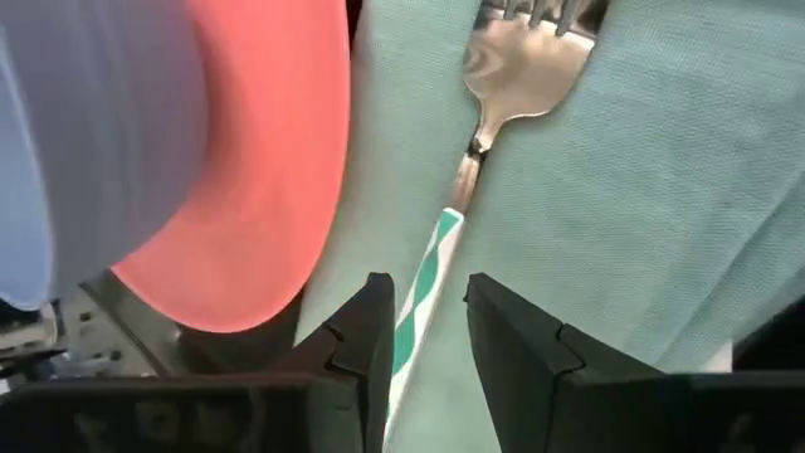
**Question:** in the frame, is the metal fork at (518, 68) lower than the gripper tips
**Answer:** No.

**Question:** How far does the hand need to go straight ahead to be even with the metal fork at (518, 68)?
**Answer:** 0.5 cm or so.

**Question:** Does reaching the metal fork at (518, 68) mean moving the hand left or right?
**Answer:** Looks like right.

